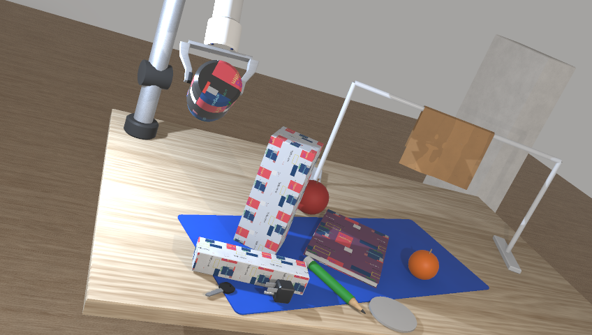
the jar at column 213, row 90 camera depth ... 35.2 inches
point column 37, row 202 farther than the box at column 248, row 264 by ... 55.1 inches
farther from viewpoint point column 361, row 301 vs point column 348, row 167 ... point column 348, row 167
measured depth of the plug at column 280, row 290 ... 33.7 inches
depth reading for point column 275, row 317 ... 32.9 inches
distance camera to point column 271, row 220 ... 37.8 inches
